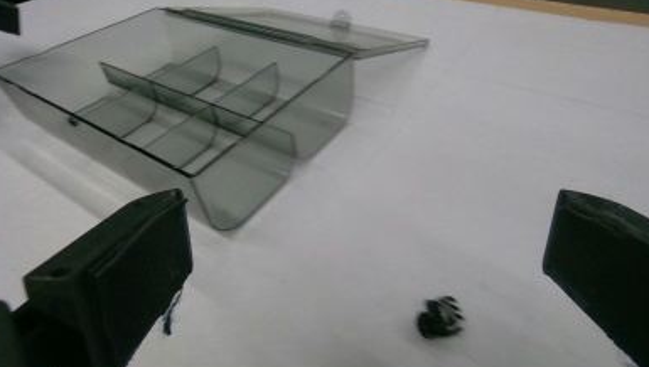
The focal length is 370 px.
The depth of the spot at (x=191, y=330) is 14.7 cm.
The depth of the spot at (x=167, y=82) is 25.5 cm.
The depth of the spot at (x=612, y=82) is 25.4 cm.
